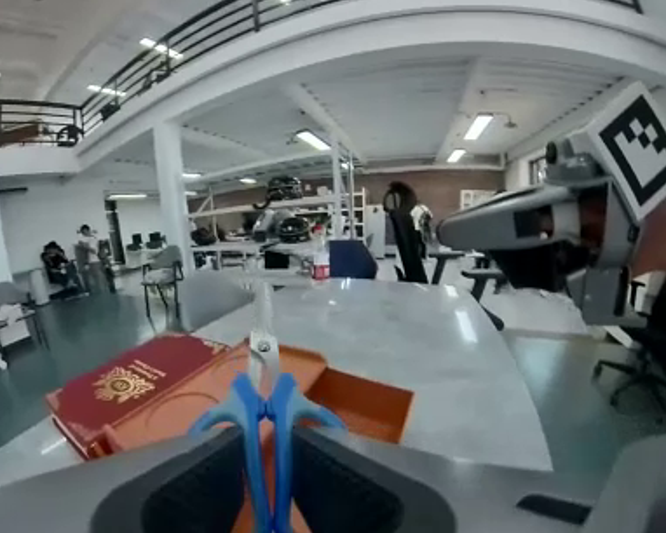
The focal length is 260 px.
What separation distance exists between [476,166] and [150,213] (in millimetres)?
7133

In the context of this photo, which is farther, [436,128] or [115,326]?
[436,128]

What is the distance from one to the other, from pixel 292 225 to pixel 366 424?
2.51 metres

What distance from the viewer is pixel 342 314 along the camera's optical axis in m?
0.70

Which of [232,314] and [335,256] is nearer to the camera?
[232,314]

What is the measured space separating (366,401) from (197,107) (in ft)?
10.69

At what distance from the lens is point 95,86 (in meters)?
3.13

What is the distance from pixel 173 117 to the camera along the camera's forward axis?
8.320 feet

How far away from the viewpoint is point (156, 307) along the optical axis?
292.0 cm

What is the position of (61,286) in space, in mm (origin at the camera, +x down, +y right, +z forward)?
(215, -4902, 3223)

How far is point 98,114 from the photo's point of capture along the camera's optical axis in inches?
123.62

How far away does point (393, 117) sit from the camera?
423.2cm

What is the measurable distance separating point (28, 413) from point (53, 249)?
400.3 cm

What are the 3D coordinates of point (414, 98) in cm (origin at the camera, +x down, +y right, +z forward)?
(-236.3, 122.0, 354.2)

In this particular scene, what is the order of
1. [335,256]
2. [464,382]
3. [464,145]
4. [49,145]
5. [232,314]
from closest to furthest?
[464,382] < [232,314] < [335,256] < [49,145] < [464,145]

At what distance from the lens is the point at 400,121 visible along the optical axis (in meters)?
4.37

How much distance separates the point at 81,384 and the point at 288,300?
24.35 inches

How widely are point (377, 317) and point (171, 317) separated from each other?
8.906ft

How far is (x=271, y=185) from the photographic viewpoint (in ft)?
8.26

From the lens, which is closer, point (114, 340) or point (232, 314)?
point (232, 314)

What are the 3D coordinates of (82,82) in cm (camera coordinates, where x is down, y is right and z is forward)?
(-389.5, -449.6, 318.1)

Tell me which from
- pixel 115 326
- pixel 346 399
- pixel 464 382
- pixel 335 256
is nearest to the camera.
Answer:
pixel 346 399

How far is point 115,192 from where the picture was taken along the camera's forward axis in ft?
14.20
